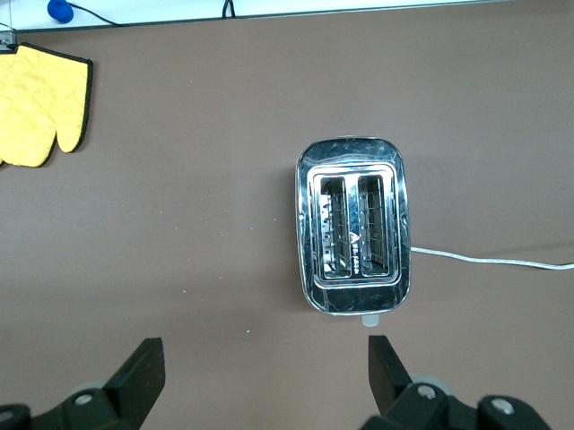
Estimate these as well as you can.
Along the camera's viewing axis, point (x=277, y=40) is 0.663 metres out.
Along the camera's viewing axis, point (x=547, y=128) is 0.649 metres out.
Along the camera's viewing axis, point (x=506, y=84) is 0.651 metres out.
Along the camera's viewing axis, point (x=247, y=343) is 0.655 metres out.
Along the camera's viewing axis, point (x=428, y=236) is 0.652 metres out.
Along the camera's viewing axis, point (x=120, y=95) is 0.668 metres out.
